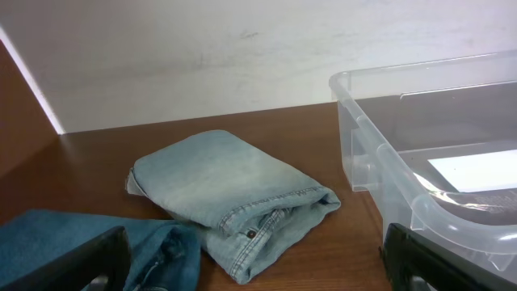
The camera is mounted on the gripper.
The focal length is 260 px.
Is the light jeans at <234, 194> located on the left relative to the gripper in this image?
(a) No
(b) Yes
(b)

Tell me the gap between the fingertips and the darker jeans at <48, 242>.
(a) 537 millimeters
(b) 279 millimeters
(b)

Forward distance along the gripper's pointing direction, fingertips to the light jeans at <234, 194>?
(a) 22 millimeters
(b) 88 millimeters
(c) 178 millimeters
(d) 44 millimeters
(c)

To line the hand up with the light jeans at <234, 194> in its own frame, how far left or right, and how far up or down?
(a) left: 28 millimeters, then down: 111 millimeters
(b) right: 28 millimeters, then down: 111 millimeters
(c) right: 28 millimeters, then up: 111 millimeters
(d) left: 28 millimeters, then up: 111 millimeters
(a)

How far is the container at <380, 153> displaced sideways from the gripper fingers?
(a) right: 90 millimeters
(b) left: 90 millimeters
(a)

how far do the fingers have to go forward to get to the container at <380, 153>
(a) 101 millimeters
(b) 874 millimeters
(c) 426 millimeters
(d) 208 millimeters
(a)

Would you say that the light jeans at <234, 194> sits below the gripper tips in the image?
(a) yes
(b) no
(b)

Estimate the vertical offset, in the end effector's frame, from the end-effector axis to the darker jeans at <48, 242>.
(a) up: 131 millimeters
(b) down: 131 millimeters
(b)

